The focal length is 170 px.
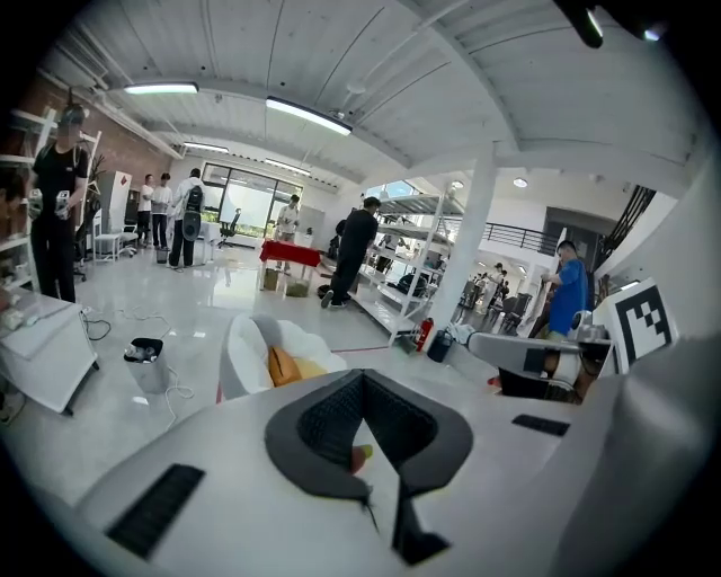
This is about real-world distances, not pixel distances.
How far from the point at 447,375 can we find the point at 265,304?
238.8 cm

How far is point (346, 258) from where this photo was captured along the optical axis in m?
2.415

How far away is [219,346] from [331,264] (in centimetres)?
440.5

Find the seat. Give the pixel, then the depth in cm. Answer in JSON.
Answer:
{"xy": [250, 345], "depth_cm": 66.0}

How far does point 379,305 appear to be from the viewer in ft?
9.199

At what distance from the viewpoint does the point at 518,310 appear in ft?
10.580

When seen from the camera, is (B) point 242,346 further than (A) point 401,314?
No

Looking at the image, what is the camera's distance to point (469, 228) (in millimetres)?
1790

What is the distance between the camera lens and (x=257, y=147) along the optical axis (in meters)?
2.853

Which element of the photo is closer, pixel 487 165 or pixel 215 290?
pixel 487 165

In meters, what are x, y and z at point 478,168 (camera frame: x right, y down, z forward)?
(1.525, -1.550, 1.665)

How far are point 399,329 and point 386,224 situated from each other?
149.3 centimetres

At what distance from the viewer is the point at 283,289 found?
2.724m

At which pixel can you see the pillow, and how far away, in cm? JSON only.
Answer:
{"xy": [284, 366], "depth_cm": 72.0}

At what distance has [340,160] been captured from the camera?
3511 millimetres

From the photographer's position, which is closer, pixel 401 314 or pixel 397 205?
pixel 401 314

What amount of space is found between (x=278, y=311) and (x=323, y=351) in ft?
3.751

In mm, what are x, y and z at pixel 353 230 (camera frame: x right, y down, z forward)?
(-95, -804, 2287)

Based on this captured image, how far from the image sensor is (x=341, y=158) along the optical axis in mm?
3381
